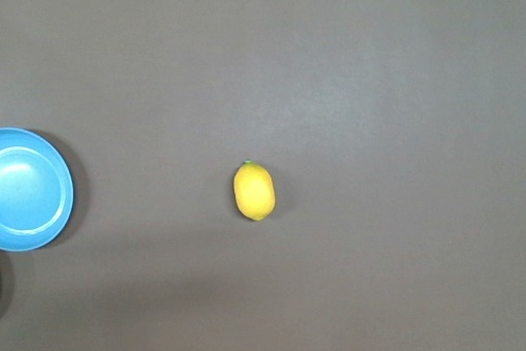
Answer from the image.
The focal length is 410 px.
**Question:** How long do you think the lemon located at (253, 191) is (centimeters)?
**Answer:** The true length of the lemon located at (253, 191), not its pixel size, is 9.1 cm.

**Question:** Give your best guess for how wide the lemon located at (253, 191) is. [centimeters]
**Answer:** A gripper closing on the lemon located at (253, 191) needs an opening of about 5.8 cm.

